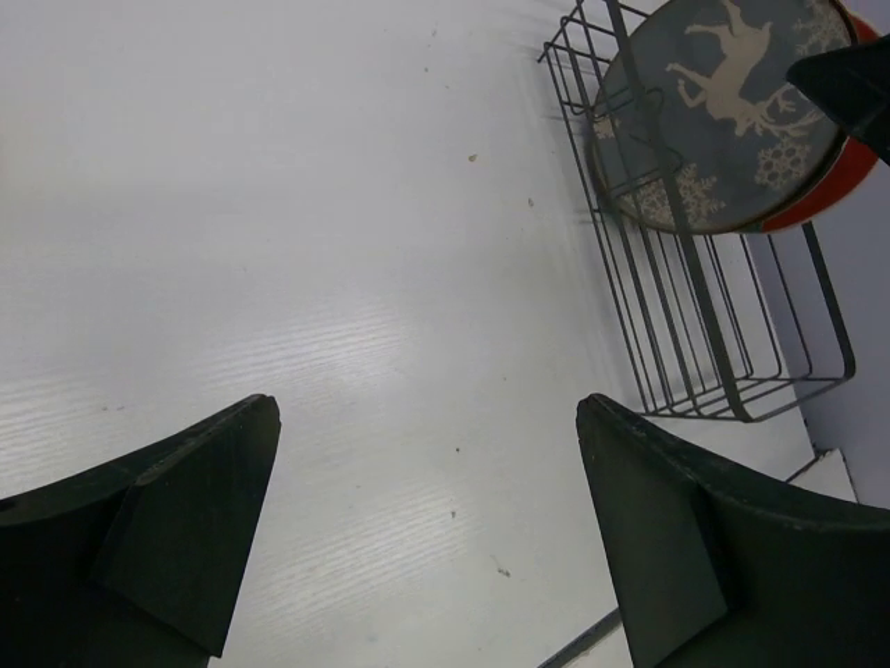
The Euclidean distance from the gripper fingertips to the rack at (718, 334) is 0.32 meters.
